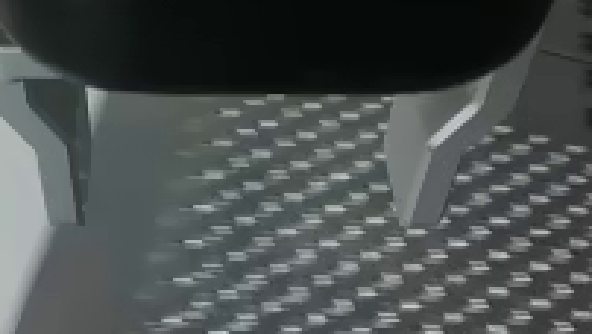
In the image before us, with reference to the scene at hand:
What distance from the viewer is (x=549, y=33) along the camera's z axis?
542 mm

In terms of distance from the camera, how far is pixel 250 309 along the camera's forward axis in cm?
38.4

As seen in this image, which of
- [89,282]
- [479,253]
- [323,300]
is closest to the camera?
[89,282]

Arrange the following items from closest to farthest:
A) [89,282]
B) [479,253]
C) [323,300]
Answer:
[89,282]
[323,300]
[479,253]

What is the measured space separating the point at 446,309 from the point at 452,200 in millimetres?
61

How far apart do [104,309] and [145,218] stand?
49 mm

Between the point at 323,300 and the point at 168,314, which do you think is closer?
the point at 168,314

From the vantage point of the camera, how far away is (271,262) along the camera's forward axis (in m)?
0.40

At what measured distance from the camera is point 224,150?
430mm

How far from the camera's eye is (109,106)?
1.404 feet

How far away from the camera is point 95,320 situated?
362 millimetres

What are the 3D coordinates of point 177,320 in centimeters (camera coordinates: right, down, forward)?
(-5.0, 6.5, 37.2)

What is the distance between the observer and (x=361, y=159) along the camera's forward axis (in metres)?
0.45

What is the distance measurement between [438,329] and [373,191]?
74 mm

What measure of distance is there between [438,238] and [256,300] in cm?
9.8

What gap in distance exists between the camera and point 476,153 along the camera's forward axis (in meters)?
0.47

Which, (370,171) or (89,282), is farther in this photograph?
(370,171)

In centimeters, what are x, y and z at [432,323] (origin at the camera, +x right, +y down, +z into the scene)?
(5.9, 6.9, 40.5)

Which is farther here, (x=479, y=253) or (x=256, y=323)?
(x=479, y=253)

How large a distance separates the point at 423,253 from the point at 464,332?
4.1 centimetres

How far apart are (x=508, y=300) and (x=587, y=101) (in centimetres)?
14.7

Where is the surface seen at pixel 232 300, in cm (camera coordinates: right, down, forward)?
(-2.7, 5.8, 38.5)

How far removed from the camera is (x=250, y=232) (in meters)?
0.41
